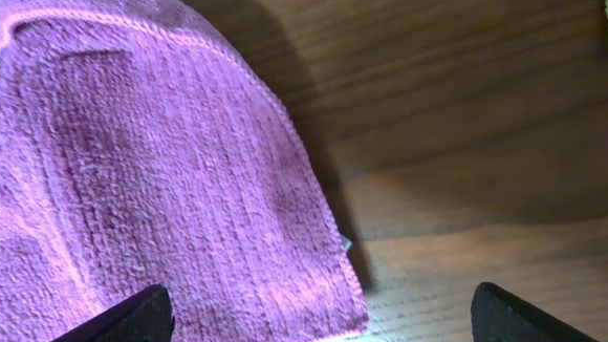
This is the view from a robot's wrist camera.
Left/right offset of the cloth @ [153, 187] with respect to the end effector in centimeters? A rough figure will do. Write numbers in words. seven centimetres left
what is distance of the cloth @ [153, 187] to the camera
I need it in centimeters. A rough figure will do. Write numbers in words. fourteen centimetres
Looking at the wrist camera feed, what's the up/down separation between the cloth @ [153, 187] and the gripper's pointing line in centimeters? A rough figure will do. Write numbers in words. one centimetre up
